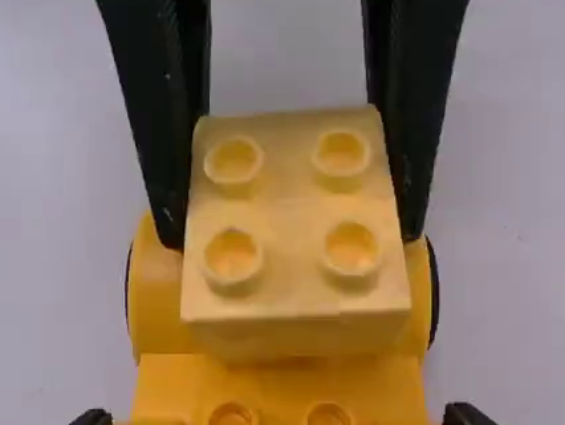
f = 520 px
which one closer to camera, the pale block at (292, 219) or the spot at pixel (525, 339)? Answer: That's the pale block at (292, 219).
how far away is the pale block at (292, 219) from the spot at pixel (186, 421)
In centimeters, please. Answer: Roughly 3.9cm in a straight line.
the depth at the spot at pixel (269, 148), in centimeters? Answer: Maybe 9.1cm.
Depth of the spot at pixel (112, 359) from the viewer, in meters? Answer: 0.116m, roughly.
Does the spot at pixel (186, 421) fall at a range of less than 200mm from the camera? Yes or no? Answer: Yes.
